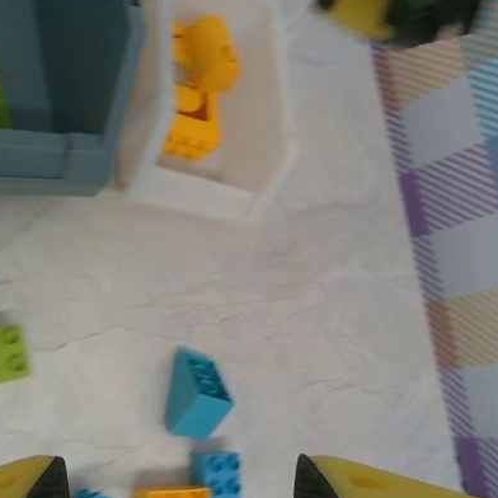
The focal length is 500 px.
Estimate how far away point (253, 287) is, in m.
0.43
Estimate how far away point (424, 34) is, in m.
0.24
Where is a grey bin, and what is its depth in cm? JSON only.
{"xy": [65, 43], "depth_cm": 32.4}
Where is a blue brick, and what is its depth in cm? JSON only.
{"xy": [201, 403], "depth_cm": 33.8}
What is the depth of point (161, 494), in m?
0.32
